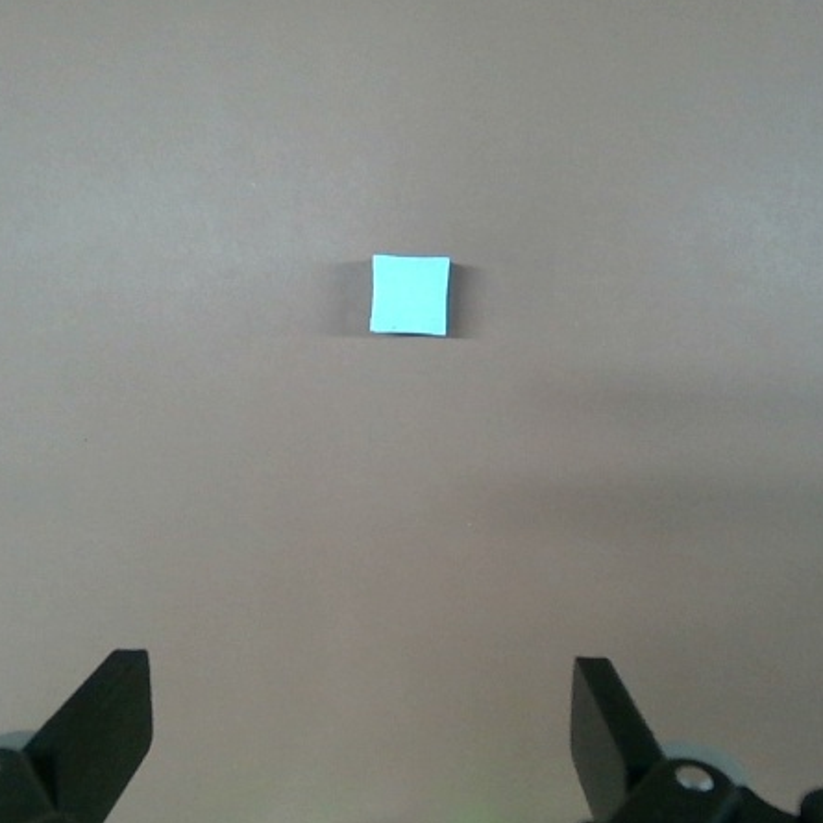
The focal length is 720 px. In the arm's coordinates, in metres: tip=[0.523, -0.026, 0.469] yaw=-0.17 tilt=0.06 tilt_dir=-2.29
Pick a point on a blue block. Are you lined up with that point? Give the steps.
Blue block: at (411, 285)
Where the gripper would land: (412, 424)
Offset right in the image ≈ 0.003 m
Offset up in the image ≈ 0.116 m
Image right, in the arm's axes = (cos(yaw), sin(yaw)) = (cos(-0.17), sin(-0.17)) = (0.986, -0.169)
Image up, in the arm's axes = (-sin(yaw), cos(yaw)) = (0.169, 0.986)
Move = offset right × image right + offset up × image up = 0.003 × (0.986, -0.169) + 0.116 × (0.169, 0.986) = (0.023, 0.114) m
Target = tip + move = (0.523, -0.026) + (0.023, 0.114) = (0.546, 0.088) m
Length of the move = √(0.023² + 0.114²) = 0.116 m
Lined up (within 0.02 m)? 0.116 ≥ 0.02, so no
